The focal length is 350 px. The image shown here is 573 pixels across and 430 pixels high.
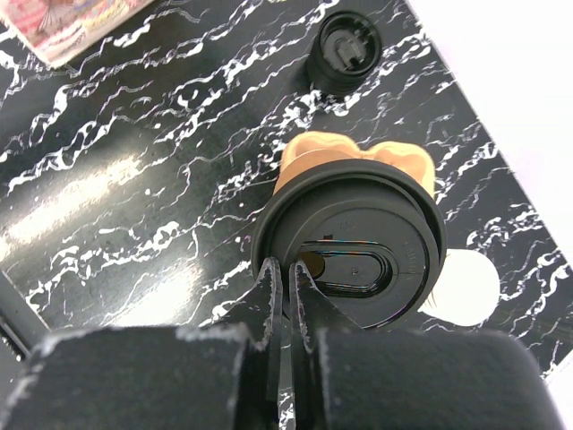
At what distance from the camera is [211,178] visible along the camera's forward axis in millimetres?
488

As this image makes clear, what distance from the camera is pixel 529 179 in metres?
0.58

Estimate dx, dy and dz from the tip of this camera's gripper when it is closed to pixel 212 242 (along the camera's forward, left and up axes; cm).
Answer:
(33.6, 10.5, -1.3)

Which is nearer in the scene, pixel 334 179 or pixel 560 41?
pixel 334 179

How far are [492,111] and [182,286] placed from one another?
552mm

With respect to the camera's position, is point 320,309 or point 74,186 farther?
point 74,186

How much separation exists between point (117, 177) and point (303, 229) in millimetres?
407

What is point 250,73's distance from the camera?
19.92 inches

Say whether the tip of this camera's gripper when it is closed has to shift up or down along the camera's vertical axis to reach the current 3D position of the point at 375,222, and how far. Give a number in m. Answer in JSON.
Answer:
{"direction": "up", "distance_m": 0.018}

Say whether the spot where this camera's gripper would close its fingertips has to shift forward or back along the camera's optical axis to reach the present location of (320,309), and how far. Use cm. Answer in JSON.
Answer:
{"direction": "back", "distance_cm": 5.9}

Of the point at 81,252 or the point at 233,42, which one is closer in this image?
the point at 81,252

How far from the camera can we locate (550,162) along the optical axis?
0.53m

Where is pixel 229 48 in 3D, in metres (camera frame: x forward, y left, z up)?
(0.501, 0.087, 0.244)

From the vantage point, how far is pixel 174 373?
0.106 feet

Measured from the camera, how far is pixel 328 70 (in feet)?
1.52

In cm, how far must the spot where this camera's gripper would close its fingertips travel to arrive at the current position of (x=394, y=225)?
4.7

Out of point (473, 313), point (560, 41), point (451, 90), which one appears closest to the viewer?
point (473, 313)

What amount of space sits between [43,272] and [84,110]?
0.705ft

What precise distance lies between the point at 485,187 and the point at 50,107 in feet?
2.17

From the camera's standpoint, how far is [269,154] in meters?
0.51

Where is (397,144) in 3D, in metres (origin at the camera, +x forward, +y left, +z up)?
(0.480, -0.147, 0.102)

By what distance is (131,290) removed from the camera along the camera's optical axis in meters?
0.46

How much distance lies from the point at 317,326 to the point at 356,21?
0.48 metres

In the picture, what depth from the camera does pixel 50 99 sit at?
1.467 feet

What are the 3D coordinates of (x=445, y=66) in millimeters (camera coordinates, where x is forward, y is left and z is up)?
(579, -259, 253)

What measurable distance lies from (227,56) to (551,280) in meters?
0.66

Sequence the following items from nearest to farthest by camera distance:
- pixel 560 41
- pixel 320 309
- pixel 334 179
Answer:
pixel 320 309 → pixel 334 179 → pixel 560 41
